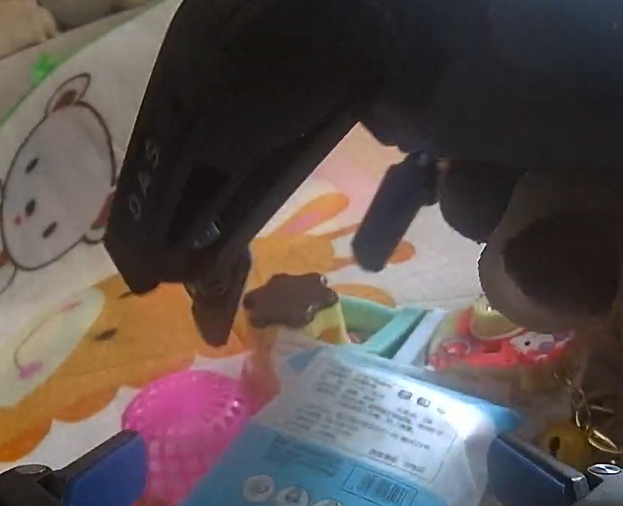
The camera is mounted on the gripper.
The spot at (x=618, y=340) and the spot at (x=451, y=240) differ in depth, and the closer of them is the spot at (x=618, y=340).
The vector from the spot at (x=266, y=250) to the spot at (x=493, y=333) has a length of 21.2 cm.
Between the spot at (x=27, y=164) and the blue packet located at (x=336, y=466), the one lying at greater depth is the spot at (x=27, y=164).
The depth of the spot at (x=123, y=468) is 11.7 cm.
